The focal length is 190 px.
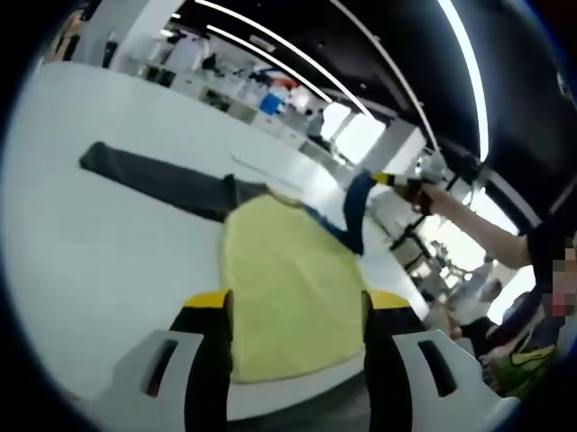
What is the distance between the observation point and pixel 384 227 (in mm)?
4285

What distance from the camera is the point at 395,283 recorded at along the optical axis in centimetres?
55.7

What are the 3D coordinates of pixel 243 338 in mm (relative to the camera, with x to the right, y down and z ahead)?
(-58, 142, 172)

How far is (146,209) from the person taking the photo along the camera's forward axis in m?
0.210

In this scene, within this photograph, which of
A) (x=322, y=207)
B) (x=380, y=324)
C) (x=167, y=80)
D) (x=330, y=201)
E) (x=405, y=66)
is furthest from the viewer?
(x=405, y=66)

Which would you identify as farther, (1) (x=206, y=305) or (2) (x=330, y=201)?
(2) (x=330, y=201)

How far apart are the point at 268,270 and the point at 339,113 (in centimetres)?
643.7

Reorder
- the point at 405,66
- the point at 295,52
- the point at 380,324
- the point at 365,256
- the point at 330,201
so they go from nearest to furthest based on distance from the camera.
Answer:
the point at 380,324 → the point at 365,256 → the point at 330,201 → the point at 405,66 → the point at 295,52

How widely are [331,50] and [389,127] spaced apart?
2371 millimetres

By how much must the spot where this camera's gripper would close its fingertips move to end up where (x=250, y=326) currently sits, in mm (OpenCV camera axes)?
(-51, 85, 66)

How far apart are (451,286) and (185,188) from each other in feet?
8.688

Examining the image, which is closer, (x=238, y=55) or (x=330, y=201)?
(x=330, y=201)

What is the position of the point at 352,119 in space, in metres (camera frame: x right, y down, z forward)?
(1.780, -2.931, 5.450)

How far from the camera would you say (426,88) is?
86.61 inches

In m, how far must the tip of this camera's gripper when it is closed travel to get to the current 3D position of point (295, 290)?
0.176

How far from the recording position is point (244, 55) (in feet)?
14.417

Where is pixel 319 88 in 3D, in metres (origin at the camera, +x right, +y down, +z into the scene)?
(0.777, -4.087, 5.436)

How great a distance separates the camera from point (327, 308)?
29.1 centimetres

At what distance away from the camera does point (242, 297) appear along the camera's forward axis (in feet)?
0.711

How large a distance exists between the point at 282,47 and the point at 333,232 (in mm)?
5954

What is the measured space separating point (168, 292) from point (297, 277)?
0.687ft

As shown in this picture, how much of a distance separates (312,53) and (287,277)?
527.8cm

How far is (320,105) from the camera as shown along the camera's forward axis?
5.872m

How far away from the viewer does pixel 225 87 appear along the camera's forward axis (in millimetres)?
1834

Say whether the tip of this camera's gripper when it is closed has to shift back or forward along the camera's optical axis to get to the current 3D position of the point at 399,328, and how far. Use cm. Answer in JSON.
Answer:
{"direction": "back", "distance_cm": 6.1}

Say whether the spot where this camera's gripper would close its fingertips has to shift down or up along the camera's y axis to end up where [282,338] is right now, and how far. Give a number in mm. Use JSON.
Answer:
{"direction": "down", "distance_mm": 109}

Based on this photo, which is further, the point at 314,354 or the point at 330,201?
the point at 330,201
